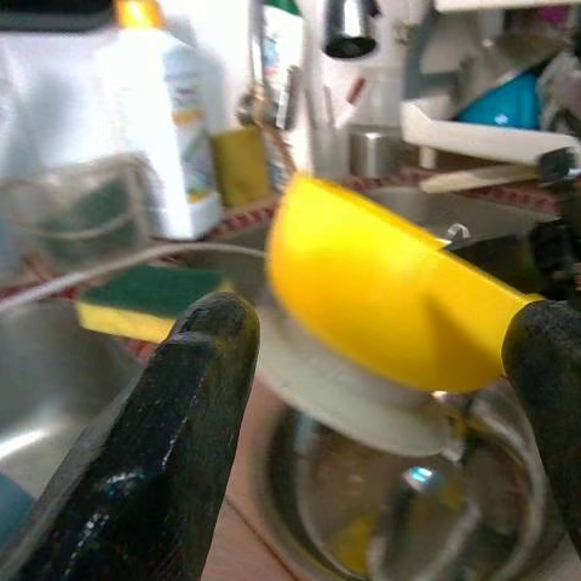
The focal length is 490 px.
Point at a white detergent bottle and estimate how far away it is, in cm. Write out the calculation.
Position in the image: (151, 78)
Endpoints: (118, 128), (202, 108)
Apparent size = √((202 − 118)² + (128 − 108)²) = 86 px
Actual size ≈ 8.4 cm
Depth = focal length × actual size ÷ apparent size = 490 × 8.4 ÷ 86 = 47.9 cm
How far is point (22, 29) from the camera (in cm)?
43.5
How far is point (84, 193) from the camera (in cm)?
41.2
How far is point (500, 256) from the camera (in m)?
0.188
